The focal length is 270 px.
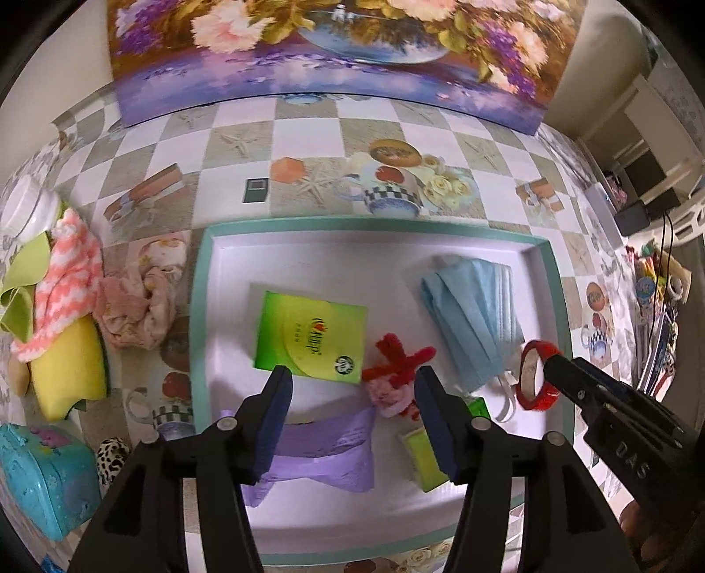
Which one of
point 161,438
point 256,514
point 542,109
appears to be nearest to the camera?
point 161,438

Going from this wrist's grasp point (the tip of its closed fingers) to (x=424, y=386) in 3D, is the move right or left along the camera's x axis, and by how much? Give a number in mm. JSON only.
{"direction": "right", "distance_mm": 29}

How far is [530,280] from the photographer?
223 millimetres

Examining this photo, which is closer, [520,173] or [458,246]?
[458,246]

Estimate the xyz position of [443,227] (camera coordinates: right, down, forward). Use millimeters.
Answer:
(71, -58, 192)

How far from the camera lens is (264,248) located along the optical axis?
186 millimetres

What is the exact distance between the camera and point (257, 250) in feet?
0.61

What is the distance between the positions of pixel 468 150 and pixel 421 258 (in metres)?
0.17

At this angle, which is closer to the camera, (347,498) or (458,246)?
(347,498)

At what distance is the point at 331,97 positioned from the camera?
24.3 cm

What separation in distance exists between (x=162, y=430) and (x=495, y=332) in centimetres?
25.6

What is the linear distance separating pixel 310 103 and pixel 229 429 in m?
0.31

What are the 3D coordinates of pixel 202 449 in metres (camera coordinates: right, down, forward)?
(-0.043, 0.042, 0.061)

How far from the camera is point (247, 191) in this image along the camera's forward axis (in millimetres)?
199

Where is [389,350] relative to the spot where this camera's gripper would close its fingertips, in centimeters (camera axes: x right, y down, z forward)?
(2.4, -0.5, 3.5)

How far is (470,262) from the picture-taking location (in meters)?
0.19

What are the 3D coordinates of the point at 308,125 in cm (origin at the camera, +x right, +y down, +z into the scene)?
(-4.2, -17.7, 22.5)

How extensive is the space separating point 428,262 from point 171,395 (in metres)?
0.22

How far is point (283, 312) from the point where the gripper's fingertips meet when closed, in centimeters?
5.5

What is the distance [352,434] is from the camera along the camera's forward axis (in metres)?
0.14

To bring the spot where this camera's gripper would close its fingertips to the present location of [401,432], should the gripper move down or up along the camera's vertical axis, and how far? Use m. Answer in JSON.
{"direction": "down", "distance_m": 0.056}

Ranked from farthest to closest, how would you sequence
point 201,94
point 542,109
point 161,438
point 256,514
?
point 542,109, point 201,94, point 256,514, point 161,438

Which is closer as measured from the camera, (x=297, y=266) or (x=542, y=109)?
(x=297, y=266)

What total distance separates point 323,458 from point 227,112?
328 mm

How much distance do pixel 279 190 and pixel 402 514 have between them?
0.28 m

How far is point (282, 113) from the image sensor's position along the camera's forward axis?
0.740 feet

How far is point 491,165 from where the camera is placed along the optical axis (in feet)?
0.83
